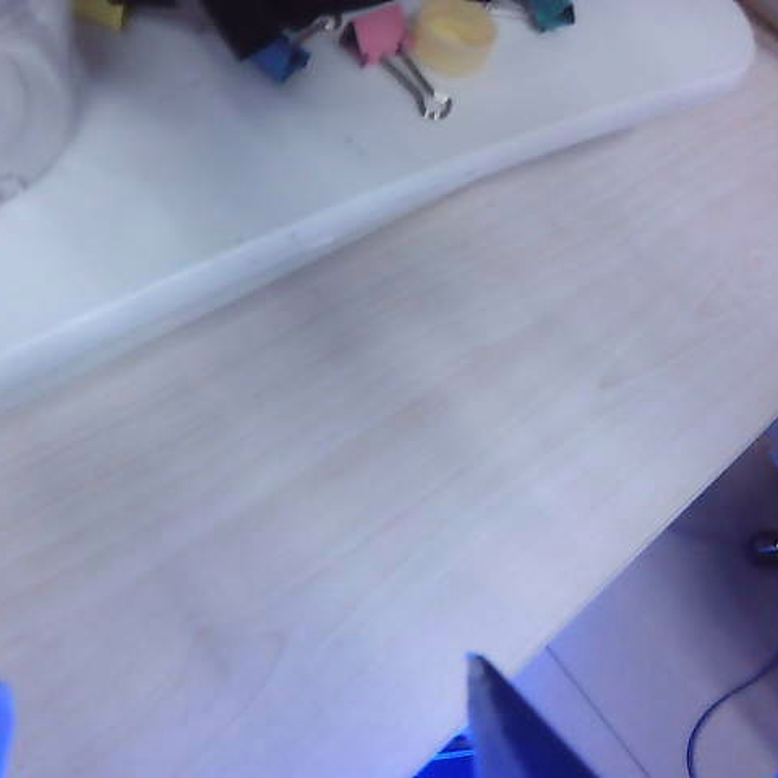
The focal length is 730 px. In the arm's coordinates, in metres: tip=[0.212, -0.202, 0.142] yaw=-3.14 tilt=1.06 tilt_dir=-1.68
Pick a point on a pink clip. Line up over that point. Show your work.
Pink clip: pixel (376, 36)
Spot straight below the gripper: (166, 768)
Offset right in the picture ≈ 0.045 m
Offset up in the picture ≈ 0.242 m
Picture right, in the arm's axes = (cos(yaw), sin(yaw)) = (cos(-3.14), sin(-3.14)) = (-1.000, -0.002)
Picture up, in the arm's axes = (-sin(yaw), cos(yaw)) = (0.002, -1.000)
Move = offset right * picture right + offset up * picture up = 0.045 * (-1.000, -0.002) + 0.242 * (0.002, -1.000) = (-0.045, -0.242) m
Goal = tip + move = (0.212, -0.202) + (-0.045, -0.242) = (0.167, -0.444) m
Distance to move = sqrt((-0.045)^2 + (-0.242)^2) = 0.246 m
Lined up already (within 0.02 m)? 0.246 >= 0.02, so no
